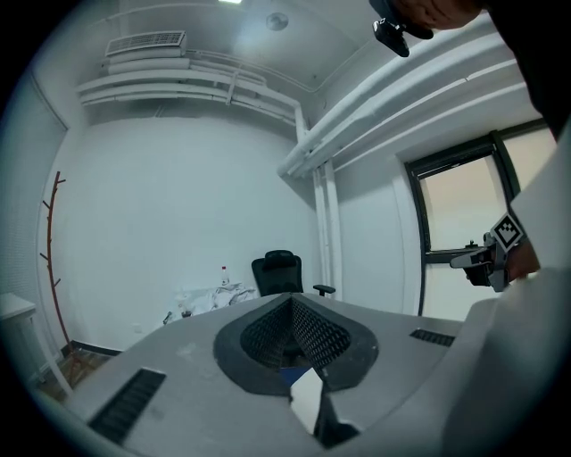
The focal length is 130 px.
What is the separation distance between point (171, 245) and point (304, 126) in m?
1.676

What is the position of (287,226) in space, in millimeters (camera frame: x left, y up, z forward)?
(-19, 25, 1511)

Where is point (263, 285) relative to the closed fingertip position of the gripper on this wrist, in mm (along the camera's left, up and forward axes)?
(212, -466, 1057)

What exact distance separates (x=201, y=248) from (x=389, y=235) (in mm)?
1587

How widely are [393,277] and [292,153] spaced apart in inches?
57.15

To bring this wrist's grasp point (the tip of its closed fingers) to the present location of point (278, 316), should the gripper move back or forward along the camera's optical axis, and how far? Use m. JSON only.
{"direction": "back", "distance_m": 0.037}

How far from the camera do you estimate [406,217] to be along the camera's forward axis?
818 mm

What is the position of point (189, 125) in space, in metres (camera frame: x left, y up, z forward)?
(1.035, 1.109, 1.048)

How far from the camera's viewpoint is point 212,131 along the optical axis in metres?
1.176

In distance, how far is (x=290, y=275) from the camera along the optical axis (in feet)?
4.227

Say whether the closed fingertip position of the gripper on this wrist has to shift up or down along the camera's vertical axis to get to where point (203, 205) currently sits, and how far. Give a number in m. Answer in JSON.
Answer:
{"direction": "up", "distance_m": 0.258}

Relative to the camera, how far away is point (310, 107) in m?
1.388

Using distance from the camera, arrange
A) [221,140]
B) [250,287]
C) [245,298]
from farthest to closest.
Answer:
1. [221,140]
2. [250,287]
3. [245,298]

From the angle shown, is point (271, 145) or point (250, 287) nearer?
point (250, 287)

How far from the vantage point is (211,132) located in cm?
116.6

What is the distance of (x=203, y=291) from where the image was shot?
977 millimetres

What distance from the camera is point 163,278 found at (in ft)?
2.786

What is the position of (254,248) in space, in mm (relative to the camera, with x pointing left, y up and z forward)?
(305, -197, 1287)

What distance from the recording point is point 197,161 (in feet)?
3.569

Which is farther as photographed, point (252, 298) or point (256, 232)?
point (256, 232)

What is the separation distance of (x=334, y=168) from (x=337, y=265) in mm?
1090

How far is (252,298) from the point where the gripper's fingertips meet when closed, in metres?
0.820

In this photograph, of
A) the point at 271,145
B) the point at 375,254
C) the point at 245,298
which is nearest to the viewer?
the point at 245,298

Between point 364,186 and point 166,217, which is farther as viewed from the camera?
point 364,186

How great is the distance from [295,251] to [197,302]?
108.4 centimetres

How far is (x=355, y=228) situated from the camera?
1.244 meters

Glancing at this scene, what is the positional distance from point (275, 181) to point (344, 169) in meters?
0.788
